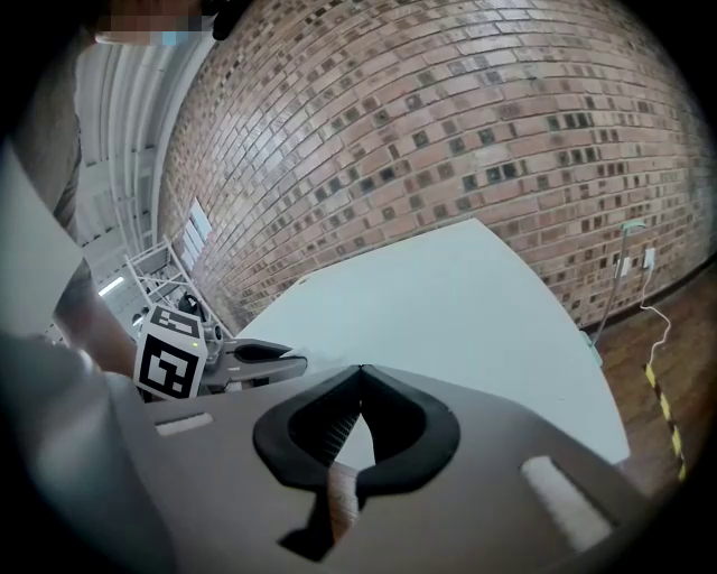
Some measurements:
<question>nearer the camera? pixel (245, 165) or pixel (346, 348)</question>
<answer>Pixel (346, 348).</answer>
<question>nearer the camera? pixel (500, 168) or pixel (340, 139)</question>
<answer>Pixel (500, 168).</answer>
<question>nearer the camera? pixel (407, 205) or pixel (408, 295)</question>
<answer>Pixel (408, 295).</answer>
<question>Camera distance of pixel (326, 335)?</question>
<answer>30.0 cm.</answer>
